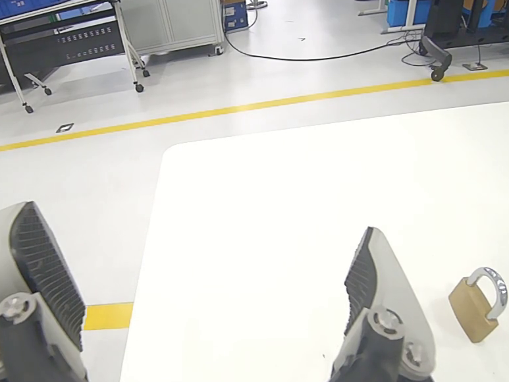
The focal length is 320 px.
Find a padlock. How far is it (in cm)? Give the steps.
Position in the image: (477, 310)
Endpoints: (465, 277), (497, 326)
Size in the image = √((497 − 465)² + (326 − 277)²) = 59 px
True size ≈ 4.2 cm
Depth = focal length × true size ÷ size in the image = 320 × 4.2 ÷ 59 = 22.8 cm
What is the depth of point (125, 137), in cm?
209.7
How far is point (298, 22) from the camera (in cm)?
347.6
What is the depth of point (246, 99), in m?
2.253
